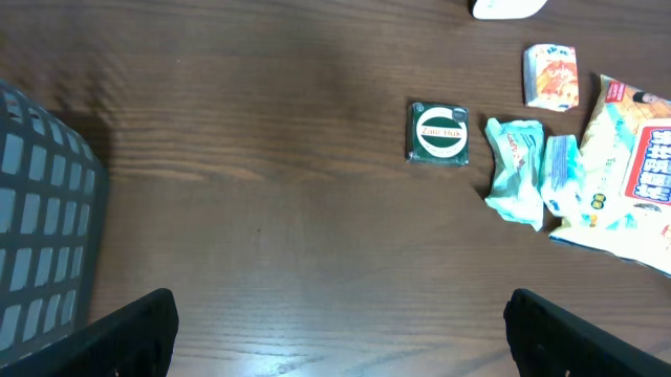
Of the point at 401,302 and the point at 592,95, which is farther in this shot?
the point at 592,95

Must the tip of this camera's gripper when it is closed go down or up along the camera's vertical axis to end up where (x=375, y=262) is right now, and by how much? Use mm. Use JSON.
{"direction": "down", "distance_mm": 44}

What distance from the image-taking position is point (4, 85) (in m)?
0.213

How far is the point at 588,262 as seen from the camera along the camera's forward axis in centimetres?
38.7

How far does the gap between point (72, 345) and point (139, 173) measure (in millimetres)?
336

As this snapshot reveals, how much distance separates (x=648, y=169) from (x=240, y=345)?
1.503ft

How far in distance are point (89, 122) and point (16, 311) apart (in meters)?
0.213

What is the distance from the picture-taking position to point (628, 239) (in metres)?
0.343

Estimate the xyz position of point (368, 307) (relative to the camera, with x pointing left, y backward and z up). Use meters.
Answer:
(-0.032, -0.356, -0.124)

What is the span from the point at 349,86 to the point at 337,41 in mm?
58

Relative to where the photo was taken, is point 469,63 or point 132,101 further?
point 469,63

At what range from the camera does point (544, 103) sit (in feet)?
1.292

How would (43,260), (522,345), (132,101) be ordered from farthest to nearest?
(132,101) → (43,260) → (522,345)

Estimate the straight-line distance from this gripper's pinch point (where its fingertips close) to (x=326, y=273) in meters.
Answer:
0.268

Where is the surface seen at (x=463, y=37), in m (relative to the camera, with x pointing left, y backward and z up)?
(-0.156, -0.419, 0.188)

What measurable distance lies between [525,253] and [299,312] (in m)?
0.259

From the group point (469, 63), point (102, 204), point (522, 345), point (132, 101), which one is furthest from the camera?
point (469, 63)

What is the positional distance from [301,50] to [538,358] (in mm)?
384

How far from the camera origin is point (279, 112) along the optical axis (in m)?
0.381

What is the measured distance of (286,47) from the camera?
0.394 m

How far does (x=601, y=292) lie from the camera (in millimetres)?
383

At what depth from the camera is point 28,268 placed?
0.227 m

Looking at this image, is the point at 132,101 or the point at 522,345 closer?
the point at 522,345

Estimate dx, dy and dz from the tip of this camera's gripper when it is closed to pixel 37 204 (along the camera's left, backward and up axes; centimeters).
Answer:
(20.4, -13.4, 2.3)

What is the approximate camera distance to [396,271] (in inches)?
14.36

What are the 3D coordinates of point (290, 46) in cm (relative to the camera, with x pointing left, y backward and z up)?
(5.5, -39.4, 16.6)

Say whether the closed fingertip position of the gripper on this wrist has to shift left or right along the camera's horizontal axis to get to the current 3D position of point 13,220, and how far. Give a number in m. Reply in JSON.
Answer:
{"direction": "left", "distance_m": 0.199}
